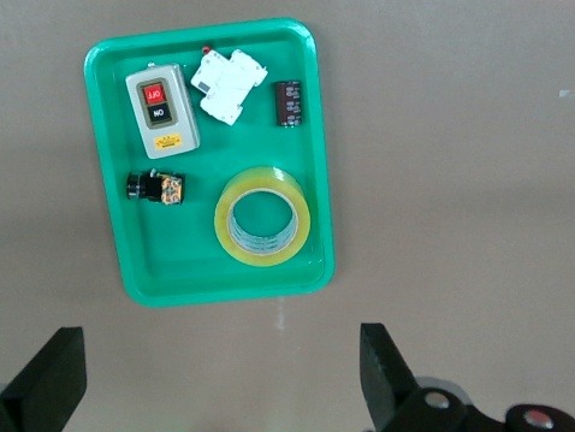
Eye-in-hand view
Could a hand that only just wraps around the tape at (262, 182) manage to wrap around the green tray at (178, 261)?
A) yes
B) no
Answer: B)
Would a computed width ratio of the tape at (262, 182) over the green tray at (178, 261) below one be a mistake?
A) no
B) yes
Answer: A)
